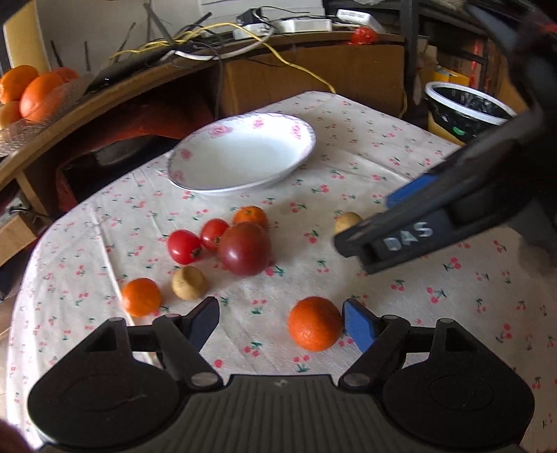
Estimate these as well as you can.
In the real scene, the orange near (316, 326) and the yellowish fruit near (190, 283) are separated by 9.8 cm, point to point.
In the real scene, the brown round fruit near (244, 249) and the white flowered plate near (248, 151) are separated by 18.9 cm, point to point.
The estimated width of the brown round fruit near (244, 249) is 3.9 cm.
